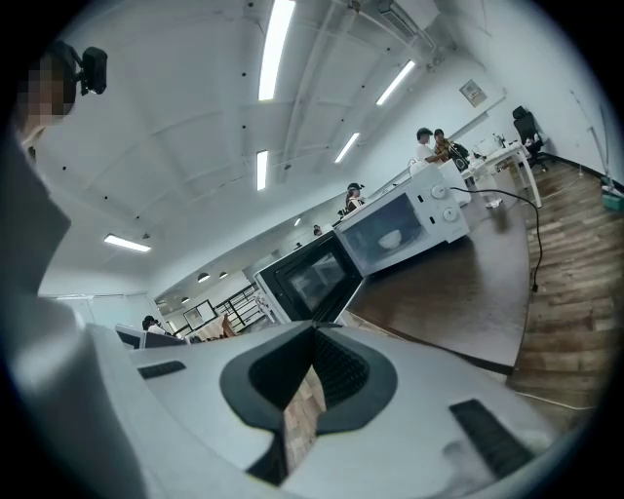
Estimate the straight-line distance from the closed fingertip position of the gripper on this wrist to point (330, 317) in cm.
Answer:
32.9

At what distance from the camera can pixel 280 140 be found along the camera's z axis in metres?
2.964

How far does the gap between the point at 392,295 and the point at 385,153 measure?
15.927 feet

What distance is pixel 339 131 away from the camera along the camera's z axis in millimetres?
3382

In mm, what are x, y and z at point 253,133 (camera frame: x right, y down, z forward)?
(-1221, -2336, 2433)

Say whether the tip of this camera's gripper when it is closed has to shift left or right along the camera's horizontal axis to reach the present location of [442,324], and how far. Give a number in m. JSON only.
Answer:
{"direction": "right", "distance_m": 0.228}

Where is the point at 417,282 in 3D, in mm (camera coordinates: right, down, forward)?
(280, 95, 340)

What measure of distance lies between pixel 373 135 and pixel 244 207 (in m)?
4.466

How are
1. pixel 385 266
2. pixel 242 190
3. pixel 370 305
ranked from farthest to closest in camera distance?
1. pixel 242 190
2. pixel 385 266
3. pixel 370 305

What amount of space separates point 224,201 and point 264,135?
2.051 meters

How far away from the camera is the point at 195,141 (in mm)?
1835

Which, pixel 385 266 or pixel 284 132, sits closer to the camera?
pixel 385 266

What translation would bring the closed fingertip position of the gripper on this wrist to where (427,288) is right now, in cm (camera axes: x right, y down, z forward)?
(27.8, 4.7, 18.4)

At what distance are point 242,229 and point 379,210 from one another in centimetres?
405.7

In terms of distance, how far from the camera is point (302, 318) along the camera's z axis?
1.129 ft

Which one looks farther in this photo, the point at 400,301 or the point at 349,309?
the point at 349,309

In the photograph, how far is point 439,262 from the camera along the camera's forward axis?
1.118ft

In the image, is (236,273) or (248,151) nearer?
(248,151)

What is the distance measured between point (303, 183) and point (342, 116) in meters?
2.359

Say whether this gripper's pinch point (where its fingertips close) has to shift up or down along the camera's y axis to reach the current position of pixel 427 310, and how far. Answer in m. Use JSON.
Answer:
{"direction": "down", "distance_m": 0.075}

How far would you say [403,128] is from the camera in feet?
9.493

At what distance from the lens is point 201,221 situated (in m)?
3.506

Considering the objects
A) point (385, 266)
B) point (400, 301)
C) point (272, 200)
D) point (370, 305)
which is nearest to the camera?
point (400, 301)

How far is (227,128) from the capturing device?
2.010m

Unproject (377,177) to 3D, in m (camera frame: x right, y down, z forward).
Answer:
(2.115, -2.281, 4.345)

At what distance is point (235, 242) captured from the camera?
12.271 feet

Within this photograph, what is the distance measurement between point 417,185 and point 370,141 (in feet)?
16.082
